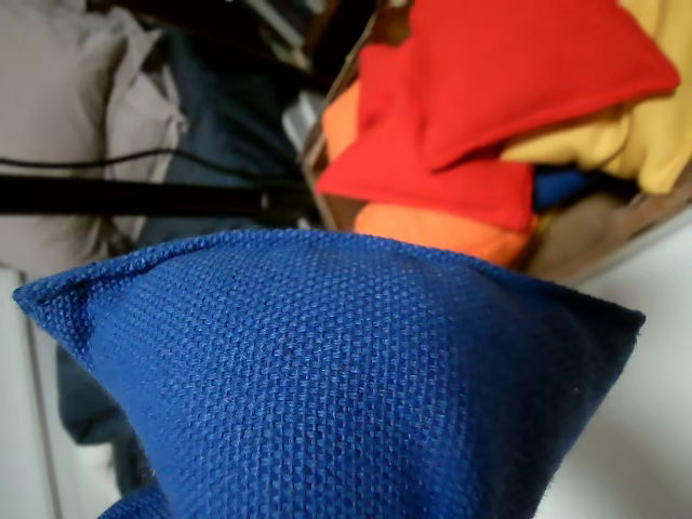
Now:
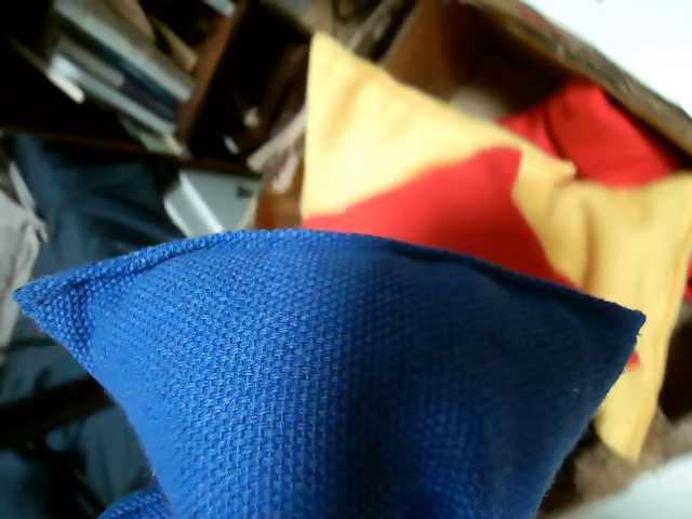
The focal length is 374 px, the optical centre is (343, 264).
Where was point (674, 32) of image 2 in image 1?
out of view
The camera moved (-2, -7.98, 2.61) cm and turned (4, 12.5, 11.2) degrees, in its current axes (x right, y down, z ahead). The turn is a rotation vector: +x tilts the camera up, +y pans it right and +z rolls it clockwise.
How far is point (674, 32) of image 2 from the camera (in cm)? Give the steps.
Same point in image 1: out of view, so can't triangulate
Estimated depth ~ 15.7 cm
